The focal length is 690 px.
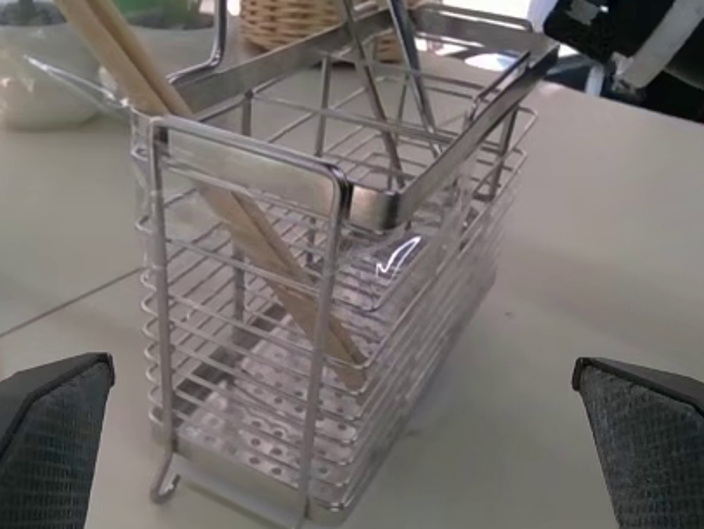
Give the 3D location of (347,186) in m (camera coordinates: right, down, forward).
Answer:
(-0.001, -0.018, 0.159)

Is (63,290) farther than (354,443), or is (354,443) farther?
(63,290)

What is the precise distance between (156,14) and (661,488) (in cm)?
53.3

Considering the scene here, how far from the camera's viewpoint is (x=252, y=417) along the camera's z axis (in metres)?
0.26

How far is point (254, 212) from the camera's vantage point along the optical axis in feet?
0.68

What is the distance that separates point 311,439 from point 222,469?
50mm

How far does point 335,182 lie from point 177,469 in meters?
0.14

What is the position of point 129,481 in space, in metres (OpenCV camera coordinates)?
(-0.085, 0.083, 0.249)

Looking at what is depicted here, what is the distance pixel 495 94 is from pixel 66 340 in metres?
0.22

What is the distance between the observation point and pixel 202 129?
0.568 feet

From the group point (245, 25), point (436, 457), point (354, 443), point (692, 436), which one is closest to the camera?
point (692, 436)

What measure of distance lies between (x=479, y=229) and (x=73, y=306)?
7.97 inches

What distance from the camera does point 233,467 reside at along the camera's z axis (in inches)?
9.08

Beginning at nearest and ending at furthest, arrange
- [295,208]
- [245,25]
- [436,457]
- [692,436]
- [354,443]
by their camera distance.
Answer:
1. [692,436]
2. [295,208]
3. [354,443]
4. [436,457]
5. [245,25]

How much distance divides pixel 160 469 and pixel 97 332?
0.357 feet

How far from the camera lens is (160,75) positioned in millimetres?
189

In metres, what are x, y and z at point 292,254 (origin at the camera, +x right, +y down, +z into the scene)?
(-0.019, -0.003, 0.217)

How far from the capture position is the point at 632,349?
0.37 meters

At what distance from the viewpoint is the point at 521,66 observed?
25.2cm

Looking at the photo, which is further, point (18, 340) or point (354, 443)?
point (18, 340)

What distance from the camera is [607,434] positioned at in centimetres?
9.7

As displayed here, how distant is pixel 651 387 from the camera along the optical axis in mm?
86

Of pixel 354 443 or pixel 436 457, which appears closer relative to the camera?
pixel 354 443
